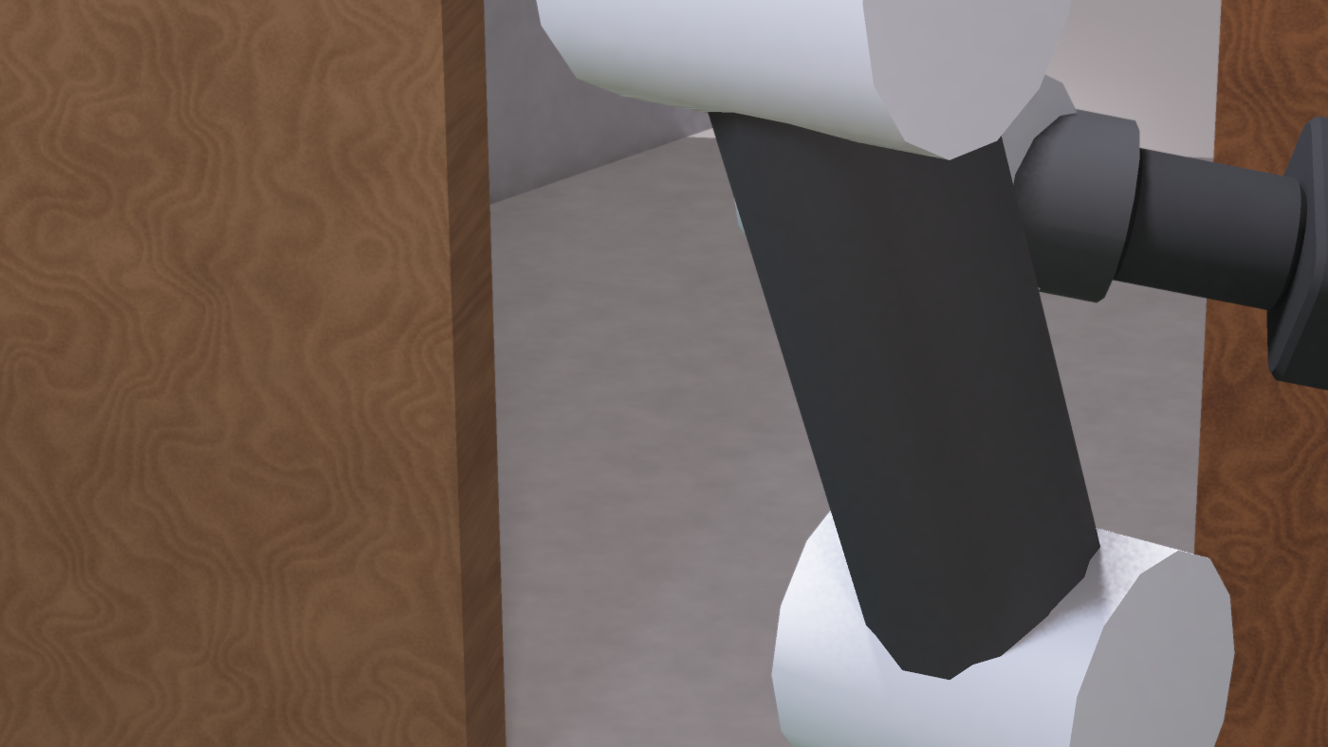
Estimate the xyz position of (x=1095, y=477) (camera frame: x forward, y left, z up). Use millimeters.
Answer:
(3563, -482, -116)

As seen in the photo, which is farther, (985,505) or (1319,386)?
(1319,386)

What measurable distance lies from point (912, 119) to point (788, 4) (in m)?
0.035

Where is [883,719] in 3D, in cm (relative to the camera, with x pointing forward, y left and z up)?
(77.6, -5.4, -8.4)

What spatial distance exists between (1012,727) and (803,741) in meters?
0.069

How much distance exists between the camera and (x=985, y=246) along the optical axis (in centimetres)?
69.4

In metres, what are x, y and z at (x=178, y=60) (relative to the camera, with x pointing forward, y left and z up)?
(2.494, 0.380, 0.246)

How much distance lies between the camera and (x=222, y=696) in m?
2.678

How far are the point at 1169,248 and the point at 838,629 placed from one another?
0.295m

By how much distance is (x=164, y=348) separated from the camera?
2.580 m

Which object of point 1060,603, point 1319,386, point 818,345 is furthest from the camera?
point 1319,386

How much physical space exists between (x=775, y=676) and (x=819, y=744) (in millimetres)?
21

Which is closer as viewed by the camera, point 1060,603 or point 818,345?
point 818,345

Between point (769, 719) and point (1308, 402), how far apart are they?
0.653 metres

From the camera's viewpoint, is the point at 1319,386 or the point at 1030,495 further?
the point at 1319,386

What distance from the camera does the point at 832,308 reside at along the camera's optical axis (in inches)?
27.37

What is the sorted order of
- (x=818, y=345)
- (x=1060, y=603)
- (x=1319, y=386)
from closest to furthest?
(x=818, y=345) → (x=1060, y=603) → (x=1319, y=386)

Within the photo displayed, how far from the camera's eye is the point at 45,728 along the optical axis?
2.721 metres

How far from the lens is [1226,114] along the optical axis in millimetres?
2530

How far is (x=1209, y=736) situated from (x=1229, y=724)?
6.382 feet

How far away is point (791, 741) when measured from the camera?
807mm

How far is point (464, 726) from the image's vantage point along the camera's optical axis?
8.677 feet

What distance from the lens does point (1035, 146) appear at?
1.022m
